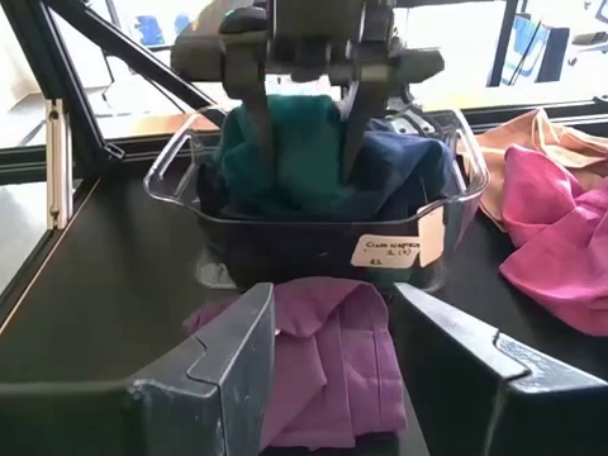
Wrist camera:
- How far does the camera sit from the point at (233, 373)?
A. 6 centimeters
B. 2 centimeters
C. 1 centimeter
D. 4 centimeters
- A. 6 centimeters
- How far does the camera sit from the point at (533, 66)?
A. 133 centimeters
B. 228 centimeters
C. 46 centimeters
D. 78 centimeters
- B. 228 centimeters
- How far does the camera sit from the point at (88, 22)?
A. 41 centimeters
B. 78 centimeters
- A. 41 centimeters
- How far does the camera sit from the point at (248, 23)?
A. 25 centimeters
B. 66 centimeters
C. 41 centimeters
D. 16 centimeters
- A. 25 centimeters
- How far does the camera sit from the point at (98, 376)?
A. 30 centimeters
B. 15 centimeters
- A. 30 centimeters
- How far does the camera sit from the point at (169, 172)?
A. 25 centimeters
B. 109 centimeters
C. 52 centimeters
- C. 52 centimeters
